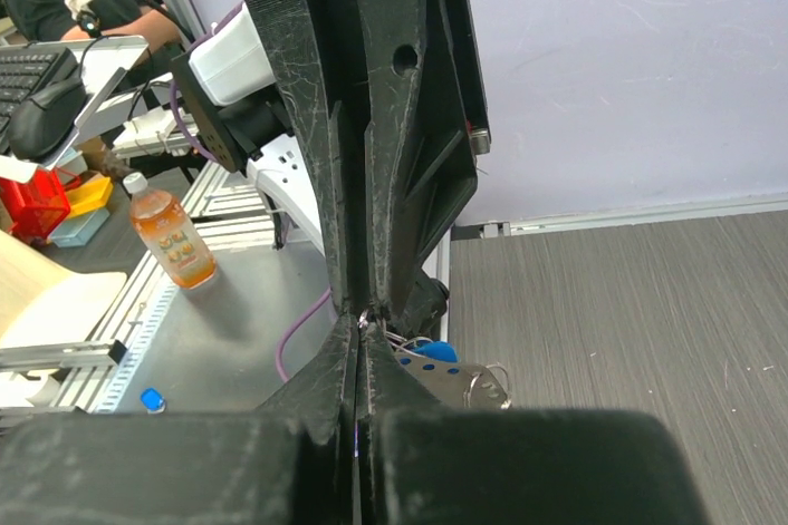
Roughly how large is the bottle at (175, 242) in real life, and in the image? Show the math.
Real size: about 20.2 cm
Edges: (130, 175), (201, 282)
Apparent size = sqrt((201 - 130)^2 + (282 - 175)^2) = 128 px
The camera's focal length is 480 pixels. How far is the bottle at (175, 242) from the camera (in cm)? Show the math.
Depth = focal length * real size / apparent size = 480 * 20.2 / 128 = 75.8 cm
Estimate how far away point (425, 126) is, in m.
0.17
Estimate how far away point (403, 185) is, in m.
0.15
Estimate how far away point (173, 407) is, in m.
0.65
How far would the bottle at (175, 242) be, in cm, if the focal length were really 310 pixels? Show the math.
Depth = focal length * real size / apparent size = 310 * 20.2 / 128 = 48.9 cm
